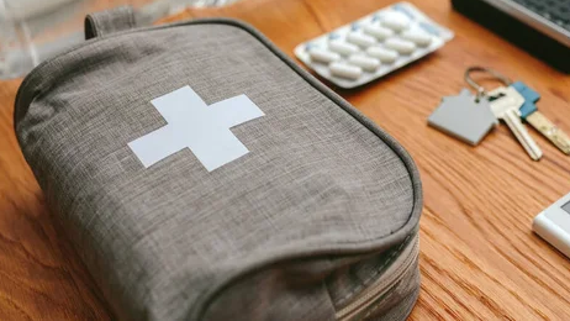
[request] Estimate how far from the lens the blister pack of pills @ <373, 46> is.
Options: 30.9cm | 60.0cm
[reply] 60.0cm
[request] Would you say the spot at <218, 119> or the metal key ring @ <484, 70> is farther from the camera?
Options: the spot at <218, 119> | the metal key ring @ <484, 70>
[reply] the metal key ring @ <484, 70>
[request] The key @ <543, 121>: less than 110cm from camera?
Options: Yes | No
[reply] Yes
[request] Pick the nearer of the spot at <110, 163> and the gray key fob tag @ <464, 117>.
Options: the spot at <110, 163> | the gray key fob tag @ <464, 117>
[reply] the spot at <110, 163>
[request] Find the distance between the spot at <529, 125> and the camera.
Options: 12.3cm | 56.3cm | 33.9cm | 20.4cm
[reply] 56.3cm
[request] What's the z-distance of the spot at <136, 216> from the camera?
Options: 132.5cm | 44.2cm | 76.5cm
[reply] 44.2cm
